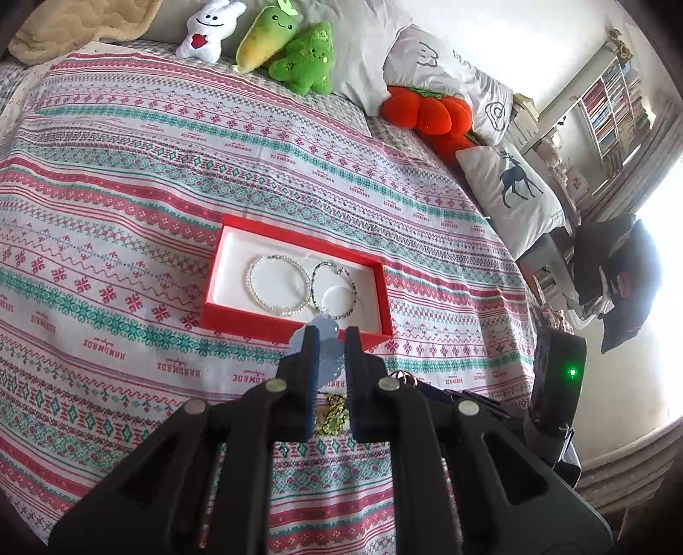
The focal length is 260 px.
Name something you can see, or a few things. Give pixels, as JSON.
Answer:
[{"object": "white pearl bracelet", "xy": [279, 284]}, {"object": "red box", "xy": [294, 326]}, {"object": "pale blue bead bracelet", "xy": [328, 351]}, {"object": "dark green bead bracelet", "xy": [334, 290]}]

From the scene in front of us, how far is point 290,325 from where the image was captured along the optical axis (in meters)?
0.205

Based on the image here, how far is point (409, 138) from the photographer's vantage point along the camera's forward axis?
2.387ft

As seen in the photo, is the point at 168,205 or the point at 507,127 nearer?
the point at 168,205

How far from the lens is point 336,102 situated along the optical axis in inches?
24.15

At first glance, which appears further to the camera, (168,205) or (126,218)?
(168,205)

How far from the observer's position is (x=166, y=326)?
0.191 meters

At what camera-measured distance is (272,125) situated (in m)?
0.369

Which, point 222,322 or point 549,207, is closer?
point 222,322

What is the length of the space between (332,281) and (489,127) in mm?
1056

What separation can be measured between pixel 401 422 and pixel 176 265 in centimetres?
24.0

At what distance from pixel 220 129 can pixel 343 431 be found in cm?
42.4

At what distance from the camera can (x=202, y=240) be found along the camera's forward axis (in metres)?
0.255

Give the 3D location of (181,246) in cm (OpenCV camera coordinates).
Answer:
(-15.2, -2.4, 23.8)

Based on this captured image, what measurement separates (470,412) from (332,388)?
198 mm

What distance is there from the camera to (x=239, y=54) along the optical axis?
0.412 metres

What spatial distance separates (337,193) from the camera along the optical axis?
399 mm

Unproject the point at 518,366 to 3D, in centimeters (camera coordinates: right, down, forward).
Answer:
(33.5, 17.3, 35.5)
